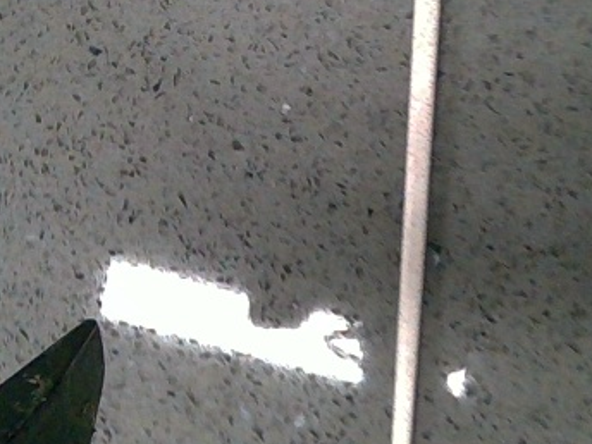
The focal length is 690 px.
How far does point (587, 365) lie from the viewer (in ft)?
0.592

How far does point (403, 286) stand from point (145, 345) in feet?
0.250

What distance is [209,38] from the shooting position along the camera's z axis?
19.1cm

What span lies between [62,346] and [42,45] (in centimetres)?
13.6

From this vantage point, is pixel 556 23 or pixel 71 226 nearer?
pixel 556 23

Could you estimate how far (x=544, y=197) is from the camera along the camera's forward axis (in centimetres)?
17.9

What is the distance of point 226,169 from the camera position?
0.193m

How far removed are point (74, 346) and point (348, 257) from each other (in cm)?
10.8

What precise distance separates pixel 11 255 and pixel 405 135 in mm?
121

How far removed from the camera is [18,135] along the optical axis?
0.667 ft

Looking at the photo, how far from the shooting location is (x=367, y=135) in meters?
0.186

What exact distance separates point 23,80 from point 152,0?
4.5cm

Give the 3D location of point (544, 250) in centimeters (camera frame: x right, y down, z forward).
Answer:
(6.6, 0.7, 18.0)

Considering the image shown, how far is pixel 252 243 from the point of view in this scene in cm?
19.4

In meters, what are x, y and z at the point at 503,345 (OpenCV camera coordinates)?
(0.056, 0.033, 0.184)

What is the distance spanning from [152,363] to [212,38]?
9.5cm

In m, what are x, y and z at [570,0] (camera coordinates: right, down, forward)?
(0.072, -0.058, 0.174)

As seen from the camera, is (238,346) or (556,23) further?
(238,346)

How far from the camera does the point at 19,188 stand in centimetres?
20.4

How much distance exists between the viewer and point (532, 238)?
0.180m

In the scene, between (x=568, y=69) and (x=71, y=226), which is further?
(x=71, y=226)
